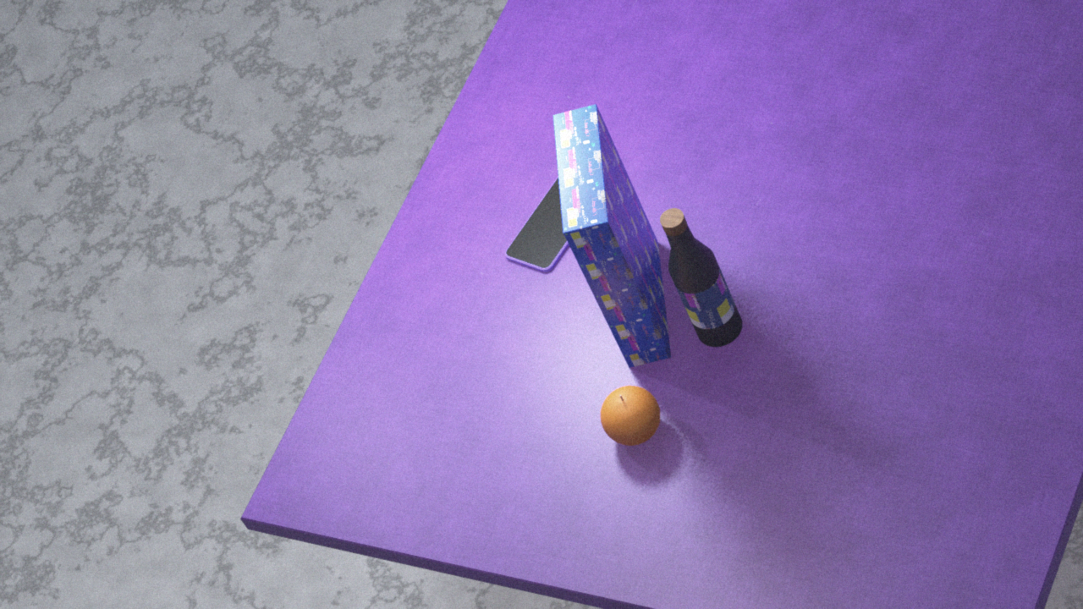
How far does the bottle at (700, 283) lie from the point of view of this shot? Give it in meters. Digits only. Answer: 3.51
From the camera, how far is the point at (635, 418)? Give it in meters. Digits only. Answer: 3.50
Depth reading at the box at (611, 236)? Give it in meters. Digits only. Answer: 3.42
Depth reading at the point at (414, 136)? Give it in meters. Digits only. Answer: 5.29
What's the camera depth reading for the point at (459, 560)? Give it in meters. Digits only. Answer: 3.53
